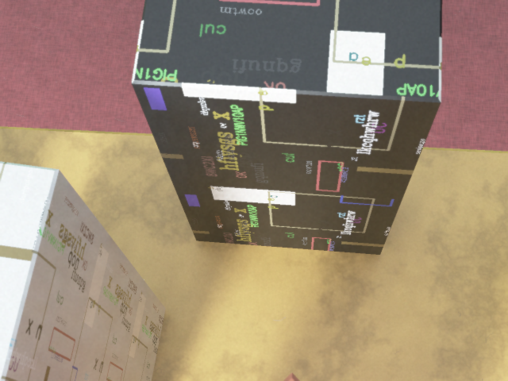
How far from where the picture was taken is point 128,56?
4.638ft

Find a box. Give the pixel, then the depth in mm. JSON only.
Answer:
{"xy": [290, 113], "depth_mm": 238}

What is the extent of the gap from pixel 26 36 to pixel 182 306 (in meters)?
1.178

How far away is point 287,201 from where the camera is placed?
0.315 metres

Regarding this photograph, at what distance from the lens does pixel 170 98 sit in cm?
23.6

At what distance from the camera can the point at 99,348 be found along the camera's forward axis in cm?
26.5

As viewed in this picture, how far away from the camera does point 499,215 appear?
382 mm

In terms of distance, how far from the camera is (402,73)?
22.5cm

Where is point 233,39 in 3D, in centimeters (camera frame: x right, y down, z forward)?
(-0.6, -4.4, 23.2)

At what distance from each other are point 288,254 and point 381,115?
157 millimetres

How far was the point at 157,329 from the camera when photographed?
360 mm

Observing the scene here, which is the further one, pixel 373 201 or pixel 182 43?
pixel 373 201

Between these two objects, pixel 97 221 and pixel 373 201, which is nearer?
pixel 97 221

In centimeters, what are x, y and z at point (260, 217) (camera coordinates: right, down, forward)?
(0.3, 1.2, 33.9)

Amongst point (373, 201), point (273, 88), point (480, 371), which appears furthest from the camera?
point (480, 371)

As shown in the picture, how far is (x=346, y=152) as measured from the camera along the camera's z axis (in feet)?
0.860

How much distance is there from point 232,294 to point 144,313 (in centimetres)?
5.8

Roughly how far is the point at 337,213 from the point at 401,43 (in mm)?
108
